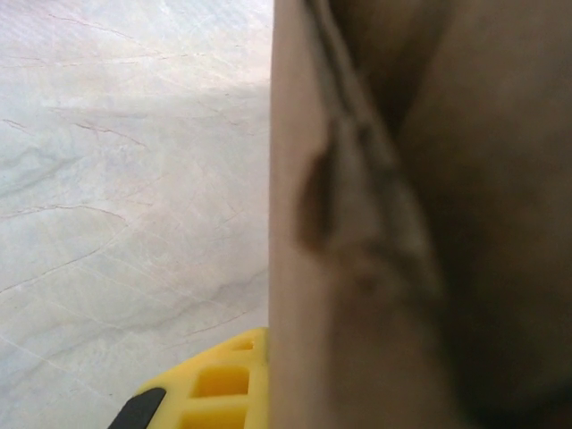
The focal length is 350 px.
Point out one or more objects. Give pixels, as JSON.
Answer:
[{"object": "paper box", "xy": [402, 232]}]

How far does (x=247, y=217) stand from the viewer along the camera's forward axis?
8.27 inches

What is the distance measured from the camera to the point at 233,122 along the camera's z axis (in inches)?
9.67

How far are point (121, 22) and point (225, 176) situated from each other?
181 mm

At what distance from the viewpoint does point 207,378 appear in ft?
0.223

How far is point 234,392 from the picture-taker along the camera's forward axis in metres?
0.071

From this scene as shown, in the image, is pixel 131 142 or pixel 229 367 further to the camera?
pixel 131 142

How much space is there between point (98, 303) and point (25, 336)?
35 millimetres

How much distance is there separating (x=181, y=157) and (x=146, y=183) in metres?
0.028

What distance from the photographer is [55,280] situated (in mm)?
183

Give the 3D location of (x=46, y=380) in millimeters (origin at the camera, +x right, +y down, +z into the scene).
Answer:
(-108, 76, 160)

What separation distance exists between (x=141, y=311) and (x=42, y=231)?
0.077 m

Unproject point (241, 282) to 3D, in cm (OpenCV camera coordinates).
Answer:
(-2.1, 3.6, 19.0)

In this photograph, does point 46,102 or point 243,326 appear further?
point 46,102

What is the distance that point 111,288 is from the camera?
0.601ft

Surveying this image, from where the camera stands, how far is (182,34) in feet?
0.946

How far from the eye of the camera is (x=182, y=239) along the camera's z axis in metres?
0.200
